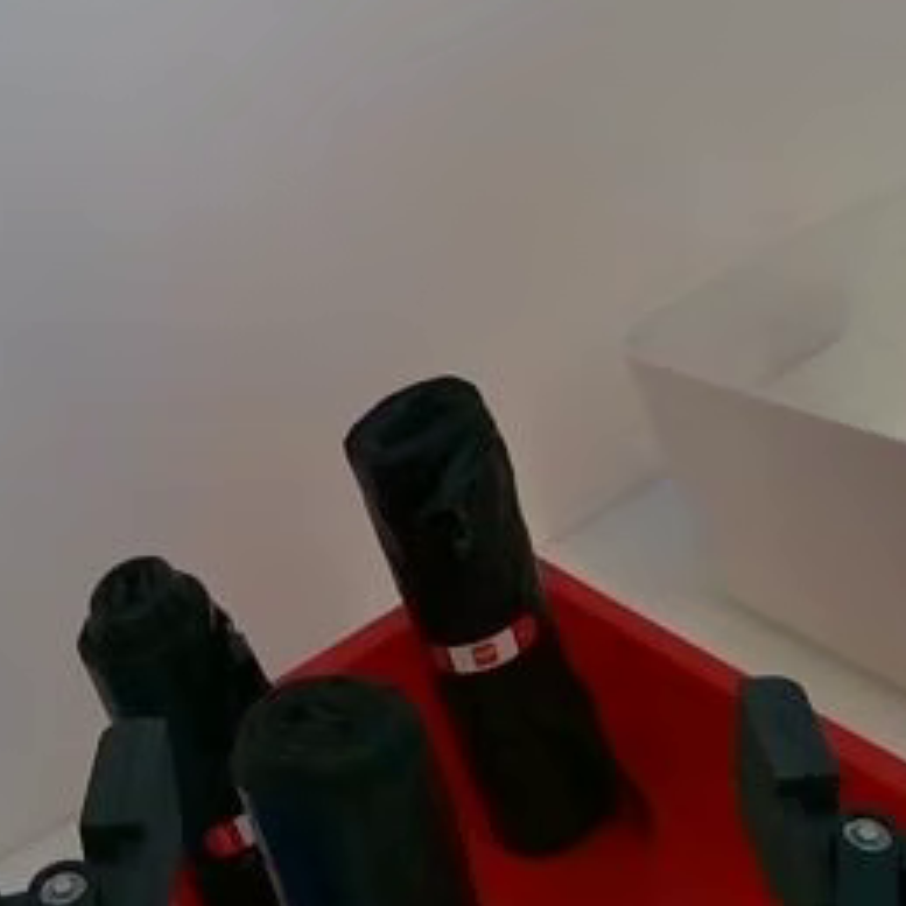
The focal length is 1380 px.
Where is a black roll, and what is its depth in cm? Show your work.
Location: (428, 453)
Edges: (425, 640), (543, 595)
Span in pixels = sqrt((543 - 425)**2 + (640 - 595)**2) = 126 px
Real span ~ 3.8 cm
Depth = focal length * real span / span in pixels = 1380 * 3.8 / 126 = 41.6 cm
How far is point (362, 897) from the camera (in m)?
0.277
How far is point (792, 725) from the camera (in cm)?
17.1
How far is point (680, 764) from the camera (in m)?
0.431
